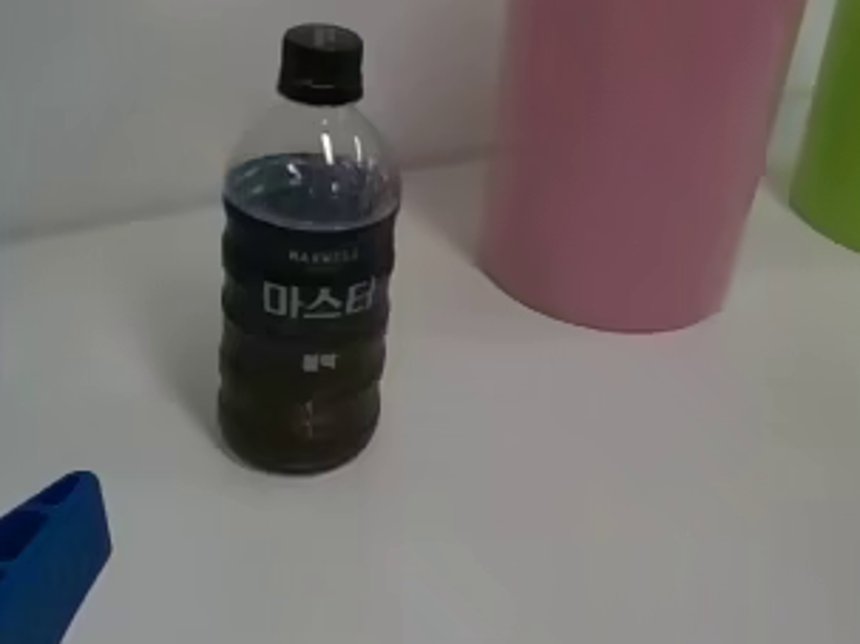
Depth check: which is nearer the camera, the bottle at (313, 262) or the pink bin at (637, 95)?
bottle
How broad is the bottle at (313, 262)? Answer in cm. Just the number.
6.5
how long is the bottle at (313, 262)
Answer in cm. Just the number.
18.7
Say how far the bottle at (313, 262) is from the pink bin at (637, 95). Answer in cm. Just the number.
19.7
